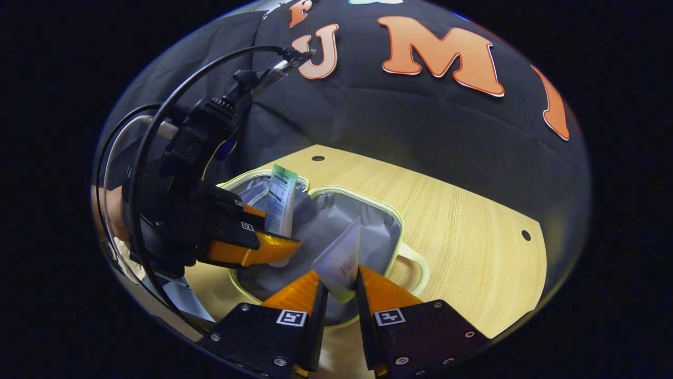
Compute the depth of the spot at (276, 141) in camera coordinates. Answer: 80.7 centimeters
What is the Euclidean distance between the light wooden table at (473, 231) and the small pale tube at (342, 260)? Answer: 42.2 centimeters
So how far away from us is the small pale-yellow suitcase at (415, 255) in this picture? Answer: 25.4 centimeters
